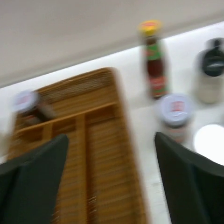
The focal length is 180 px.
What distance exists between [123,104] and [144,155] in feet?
0.39

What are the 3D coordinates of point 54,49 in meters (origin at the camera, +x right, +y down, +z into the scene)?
(-0.192, -0.209, 0.617)

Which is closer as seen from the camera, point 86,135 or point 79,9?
point 86,135

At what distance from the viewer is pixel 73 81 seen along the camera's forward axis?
1.631ft

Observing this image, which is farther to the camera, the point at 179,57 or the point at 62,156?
the point at 179,57

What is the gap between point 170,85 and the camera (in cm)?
46.8

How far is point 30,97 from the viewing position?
44.1 centimetres

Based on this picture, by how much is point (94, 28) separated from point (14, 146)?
40.7 cm

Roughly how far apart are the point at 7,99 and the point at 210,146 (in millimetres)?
622

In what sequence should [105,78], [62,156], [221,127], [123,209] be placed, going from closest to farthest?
1. [62,156]
2. [123,209]
3. [221,127]
4. [105,78]

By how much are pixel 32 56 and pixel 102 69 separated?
29.9cm

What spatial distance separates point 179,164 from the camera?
0.299 feet

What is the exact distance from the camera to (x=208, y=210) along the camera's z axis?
6.3 cm

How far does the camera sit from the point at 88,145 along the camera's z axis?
42.2cm

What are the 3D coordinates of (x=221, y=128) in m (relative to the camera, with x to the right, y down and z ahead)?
(0.228, 0.034, 0.371)

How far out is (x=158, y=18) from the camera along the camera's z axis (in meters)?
0.56

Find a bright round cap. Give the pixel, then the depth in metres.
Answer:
(221,145), 0.353 metres

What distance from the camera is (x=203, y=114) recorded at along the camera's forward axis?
0.40 metres
